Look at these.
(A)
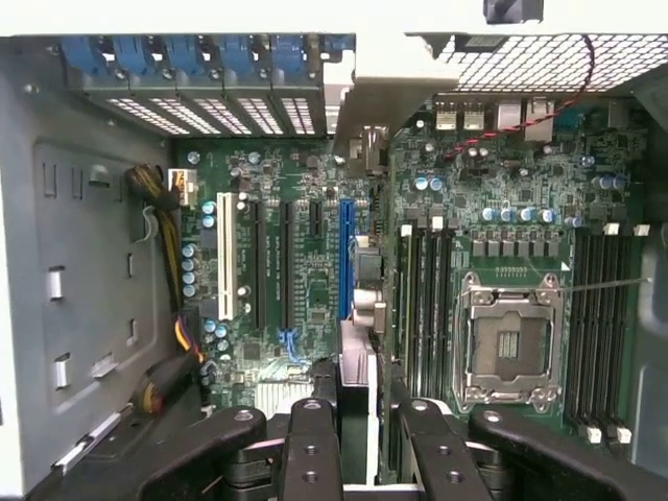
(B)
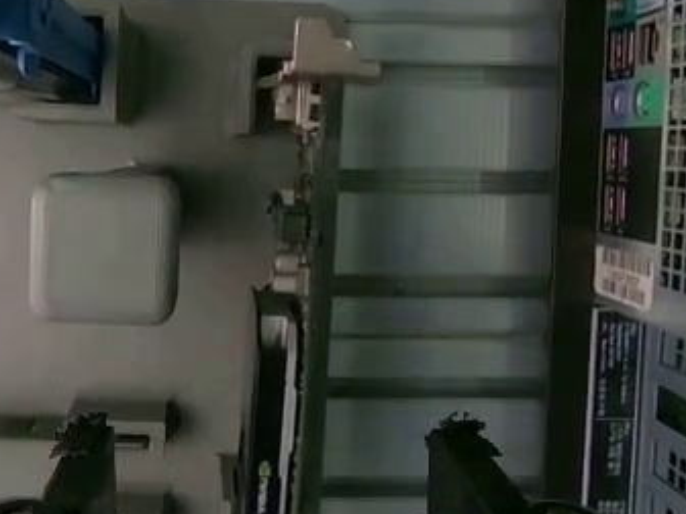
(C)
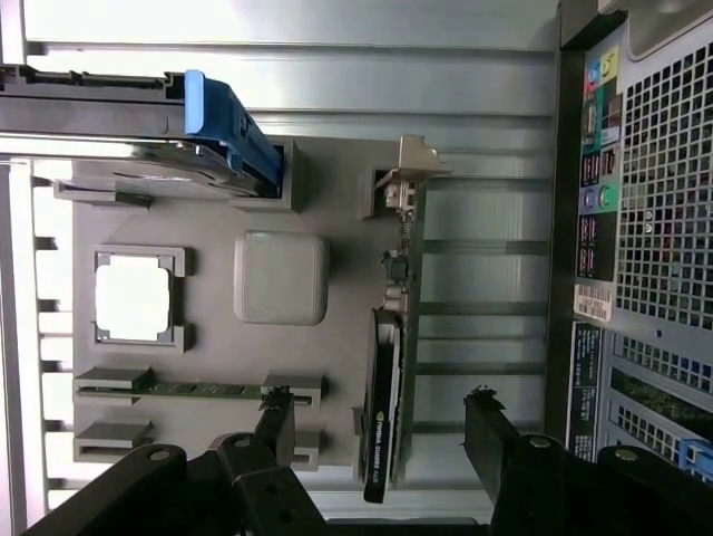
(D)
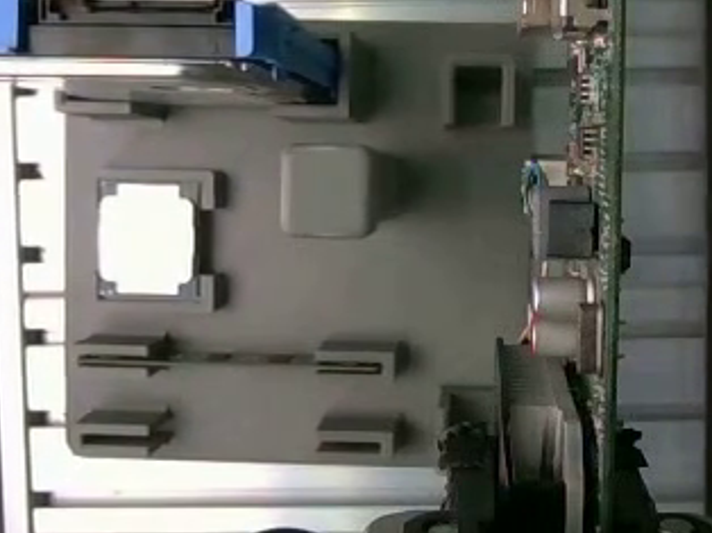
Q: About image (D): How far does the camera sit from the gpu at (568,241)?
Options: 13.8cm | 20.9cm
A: 13.8cm
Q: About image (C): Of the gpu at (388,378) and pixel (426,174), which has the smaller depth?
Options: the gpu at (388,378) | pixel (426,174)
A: pixel (426,174)
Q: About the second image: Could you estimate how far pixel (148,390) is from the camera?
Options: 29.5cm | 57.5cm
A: 29.5cm
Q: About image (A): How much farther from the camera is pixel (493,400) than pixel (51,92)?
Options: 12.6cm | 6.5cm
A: 12.6cm
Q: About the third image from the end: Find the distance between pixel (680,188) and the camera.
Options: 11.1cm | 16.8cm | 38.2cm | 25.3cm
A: 25.3cm
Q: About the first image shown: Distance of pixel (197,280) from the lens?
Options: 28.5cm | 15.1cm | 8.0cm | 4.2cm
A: 28.5cm
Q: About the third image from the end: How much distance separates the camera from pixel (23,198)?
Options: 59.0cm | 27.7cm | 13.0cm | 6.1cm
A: 27.7cm
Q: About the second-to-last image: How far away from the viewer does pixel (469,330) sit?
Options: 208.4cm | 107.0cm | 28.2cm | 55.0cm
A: 28.2cm
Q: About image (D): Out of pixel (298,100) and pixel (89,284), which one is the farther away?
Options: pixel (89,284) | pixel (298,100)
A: pixel (89,284)
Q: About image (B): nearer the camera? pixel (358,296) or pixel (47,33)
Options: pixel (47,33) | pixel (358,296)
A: pixel (47,33)
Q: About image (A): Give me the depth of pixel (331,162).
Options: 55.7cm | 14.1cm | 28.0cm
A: 28.0cm
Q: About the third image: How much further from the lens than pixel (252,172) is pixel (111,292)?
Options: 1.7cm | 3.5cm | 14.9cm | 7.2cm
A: 7.2cm
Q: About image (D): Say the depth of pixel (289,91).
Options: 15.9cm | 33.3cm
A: 33.3cm
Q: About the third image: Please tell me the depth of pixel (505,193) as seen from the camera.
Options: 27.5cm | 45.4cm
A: 27.5cm
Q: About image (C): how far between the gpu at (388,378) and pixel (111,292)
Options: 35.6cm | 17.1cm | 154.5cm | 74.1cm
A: 17.1cm
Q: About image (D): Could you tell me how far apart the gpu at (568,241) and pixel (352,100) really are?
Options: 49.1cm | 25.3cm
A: 25.3cm
